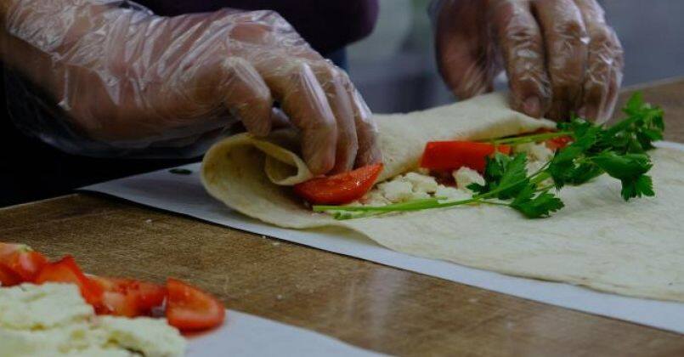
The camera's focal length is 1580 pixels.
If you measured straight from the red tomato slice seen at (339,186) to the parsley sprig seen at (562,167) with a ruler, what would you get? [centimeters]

Approximately 13.1cm.

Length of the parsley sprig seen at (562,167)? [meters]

Approximately 0.208m.

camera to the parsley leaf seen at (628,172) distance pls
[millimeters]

Approximately 921mm.

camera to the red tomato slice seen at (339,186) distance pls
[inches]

Approximately 36.1in.

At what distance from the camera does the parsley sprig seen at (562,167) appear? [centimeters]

Approximately 92.3cm.

